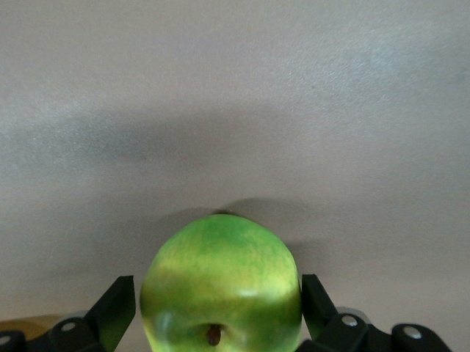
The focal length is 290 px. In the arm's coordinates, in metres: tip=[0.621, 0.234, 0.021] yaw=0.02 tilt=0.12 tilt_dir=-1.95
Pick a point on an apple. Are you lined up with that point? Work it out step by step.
Apple: pixel (220, 286)
Spot straight below the gripper: (217, 280)
Error right in the image ≈ 0.006 m
Error up in the image ≈ 0.023 m (measured in the arm's xy plane; from this camera angle, the point appears below the landing spot)
Image right, in the arm's axes = (cos(yaw), sin(yaw)) = (cos(0.02), sin(0.02)) = (1.000, 0.020)
Image up, in the arm's axes = (-sin(yaw), cos(yaw)) = (-0.020, 1.000)
Move = error right × image right + error up × image up = 0.006 × (1.000, 0.020) + 0.023 × (-0.020, 1.000) = (0.006, 0.023) m
Target = tip + move = (0.621, 0.234) + (0.006, 0.023) = (0.627, 0.257) m
Distance to move = √(0.006² + 0.023²) = 0.024 m
Lined up (within 0.02 m)? 0.024 ≥ 0.02, so no
